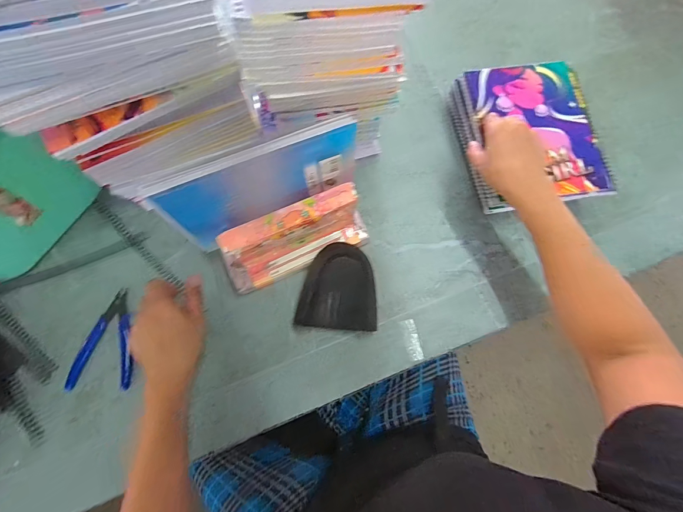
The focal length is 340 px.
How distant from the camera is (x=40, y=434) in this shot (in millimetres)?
417

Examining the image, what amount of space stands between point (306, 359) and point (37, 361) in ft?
1.12

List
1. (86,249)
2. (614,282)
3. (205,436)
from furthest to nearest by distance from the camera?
(86,249)
(205,436)
(614,282)

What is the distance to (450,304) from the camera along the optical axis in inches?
17.68

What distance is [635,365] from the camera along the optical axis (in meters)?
0.33

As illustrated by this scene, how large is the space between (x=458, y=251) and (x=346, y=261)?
0.519 ft

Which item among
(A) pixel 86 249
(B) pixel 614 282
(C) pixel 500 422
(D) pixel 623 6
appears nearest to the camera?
(B) pixel 614 282

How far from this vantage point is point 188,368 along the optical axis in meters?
0.38

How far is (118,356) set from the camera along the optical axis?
0.43m

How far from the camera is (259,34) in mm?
293

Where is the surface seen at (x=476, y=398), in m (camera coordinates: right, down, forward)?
(0.491, 0.521, 1.245)

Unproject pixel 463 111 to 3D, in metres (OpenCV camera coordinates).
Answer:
(0.171, -0.202, 0.477)

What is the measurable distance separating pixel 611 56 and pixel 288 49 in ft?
1.93

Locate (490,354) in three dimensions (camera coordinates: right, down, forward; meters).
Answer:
(0.555, 0.368, 1.275)

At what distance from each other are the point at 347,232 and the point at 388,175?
119 millimetres

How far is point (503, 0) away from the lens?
59.9cm

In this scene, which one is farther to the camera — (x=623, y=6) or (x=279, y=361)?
(x=623, y=6)

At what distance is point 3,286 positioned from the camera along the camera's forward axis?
0.43 m

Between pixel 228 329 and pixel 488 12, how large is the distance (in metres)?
0.67

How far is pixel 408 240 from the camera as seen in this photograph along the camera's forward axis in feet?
1.55

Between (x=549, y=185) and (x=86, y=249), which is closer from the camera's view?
(x=549, y=185)

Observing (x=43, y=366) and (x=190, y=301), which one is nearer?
(x=190, y=301)

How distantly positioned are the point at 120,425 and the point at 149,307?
0.18 metres
